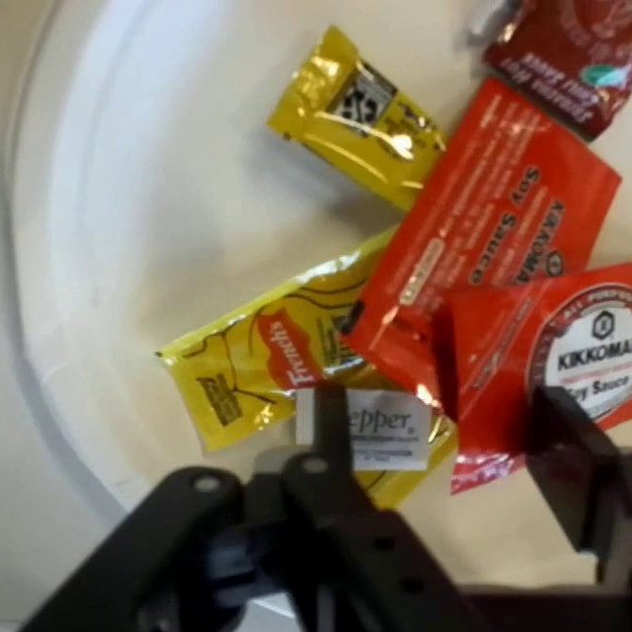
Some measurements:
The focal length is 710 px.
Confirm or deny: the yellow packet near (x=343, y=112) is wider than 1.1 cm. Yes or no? Yes
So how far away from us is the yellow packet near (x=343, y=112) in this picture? 16.8 cm
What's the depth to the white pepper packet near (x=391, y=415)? 19.0 cm
